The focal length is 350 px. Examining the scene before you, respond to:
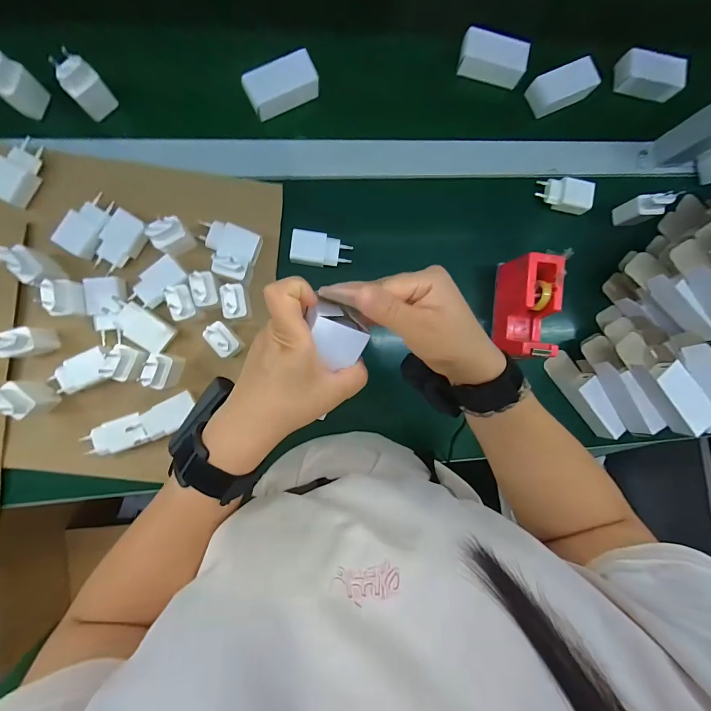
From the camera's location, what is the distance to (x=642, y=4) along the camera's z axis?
3.319ft

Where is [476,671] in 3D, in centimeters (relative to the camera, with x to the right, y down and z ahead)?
(5.0, 13.0, 14.5)

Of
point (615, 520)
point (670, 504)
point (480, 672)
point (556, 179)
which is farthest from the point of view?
point (670, 504)

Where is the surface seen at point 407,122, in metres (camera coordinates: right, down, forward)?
(0.082, -0.370, 0.559)

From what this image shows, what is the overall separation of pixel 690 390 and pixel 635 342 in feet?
0.25

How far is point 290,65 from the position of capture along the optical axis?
17.88 inches

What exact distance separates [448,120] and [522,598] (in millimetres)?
619

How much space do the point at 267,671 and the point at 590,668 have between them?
13.0 cm

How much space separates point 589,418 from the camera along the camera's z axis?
503 millimetres

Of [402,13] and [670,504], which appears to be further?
[670,504]

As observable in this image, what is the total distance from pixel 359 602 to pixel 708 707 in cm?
13.9

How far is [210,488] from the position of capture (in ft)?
0.79

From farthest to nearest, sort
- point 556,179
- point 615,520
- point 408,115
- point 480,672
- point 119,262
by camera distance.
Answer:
point 408,115 → point 556,179 → point 119,262 → point 615,520 → point 480,672

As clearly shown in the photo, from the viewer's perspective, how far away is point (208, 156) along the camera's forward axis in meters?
0.51

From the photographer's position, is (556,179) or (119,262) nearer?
(119,262)

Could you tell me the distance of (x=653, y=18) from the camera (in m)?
1.01

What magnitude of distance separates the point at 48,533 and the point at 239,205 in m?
0.69

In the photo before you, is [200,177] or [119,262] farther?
[200,177]

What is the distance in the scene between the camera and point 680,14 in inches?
37.41

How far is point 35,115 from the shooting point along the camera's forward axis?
1.448ft

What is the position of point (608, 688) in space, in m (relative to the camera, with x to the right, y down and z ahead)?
(0.097, 0.128, 0.135)

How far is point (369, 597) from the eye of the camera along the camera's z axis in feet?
0.60

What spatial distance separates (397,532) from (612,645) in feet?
0.35
